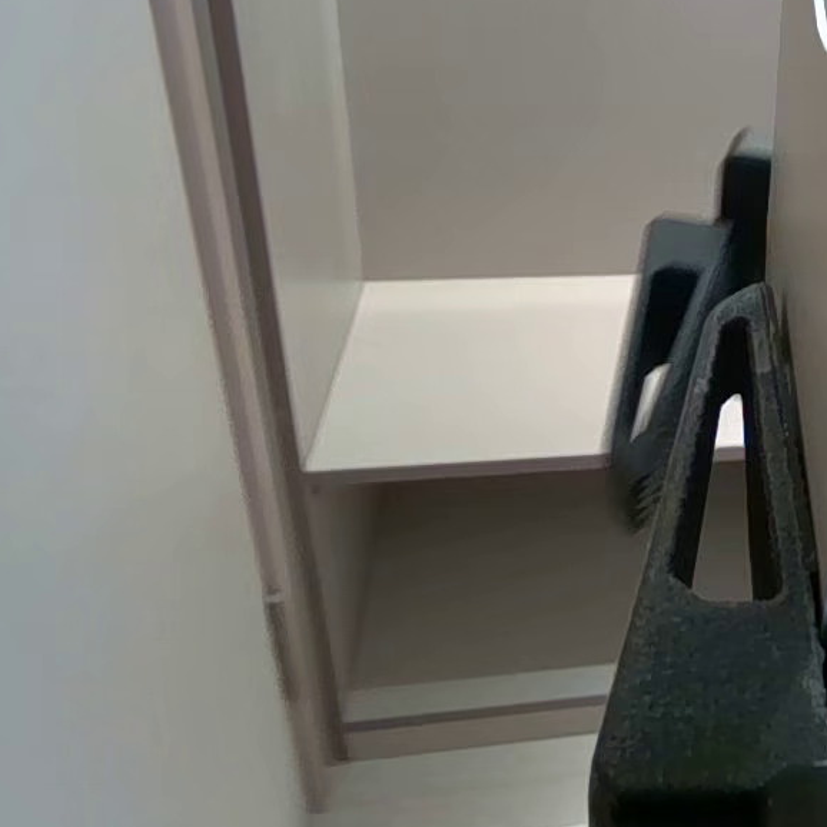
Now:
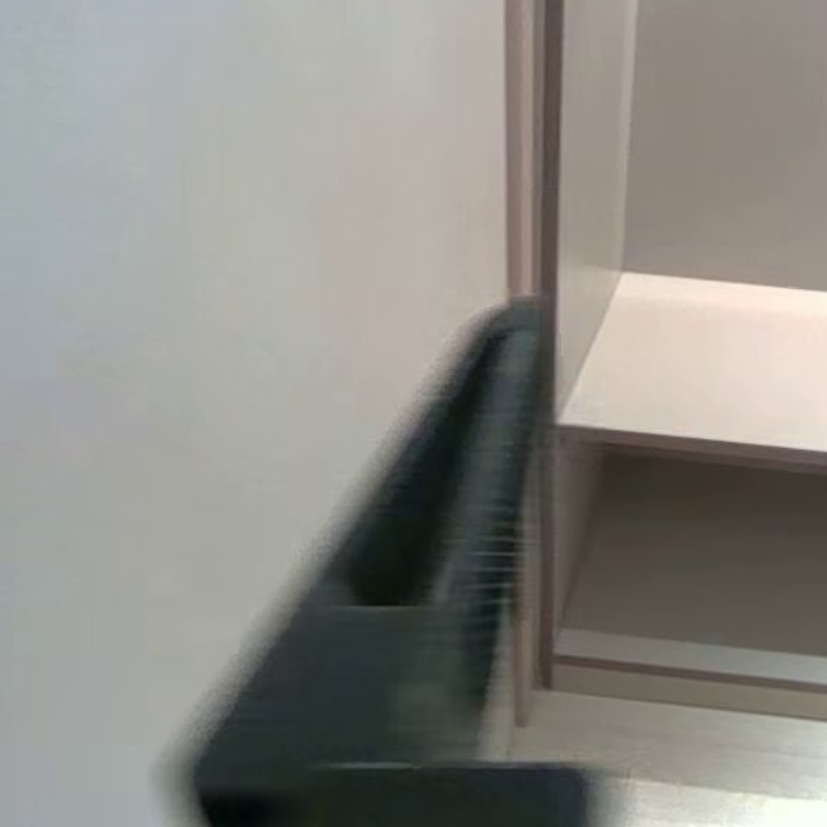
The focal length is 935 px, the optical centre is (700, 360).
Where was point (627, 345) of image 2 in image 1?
[383, 366]
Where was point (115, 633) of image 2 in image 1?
out of view
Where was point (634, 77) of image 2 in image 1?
[350, 63]
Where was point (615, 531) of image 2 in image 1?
[403, 567]
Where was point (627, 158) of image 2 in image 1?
[355, 154]
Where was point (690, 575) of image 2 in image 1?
[493, 601]
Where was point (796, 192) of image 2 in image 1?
[550, 174]
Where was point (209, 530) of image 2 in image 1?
out of view
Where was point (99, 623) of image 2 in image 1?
out of view
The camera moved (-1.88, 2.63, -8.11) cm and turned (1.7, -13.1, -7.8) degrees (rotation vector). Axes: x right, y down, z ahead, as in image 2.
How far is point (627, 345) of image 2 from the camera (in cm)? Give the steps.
In image 1: (383, 366)
Lens distortion: small
With the camera's turn undone = (383, 366) rotated by (-1.7, 13.1, 7.8) degrees = (607, 366)
Disparity in y = 366 - 345 = 21 px
Pixels from centre = 366 - 360 = 6 px
Depth = (focal length * move down - pixels from centre * move ahead) / disparity = (935 * 2.63 - 6 * (-8.11)) / 21 = (2459.05 - (-48.66)) / 21 = 2507.71 / 21 = 119.4 cm
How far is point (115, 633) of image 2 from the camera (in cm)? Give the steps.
In image 1: out of view, so can't triangulate
Estimated depth ~ 33.0 cm
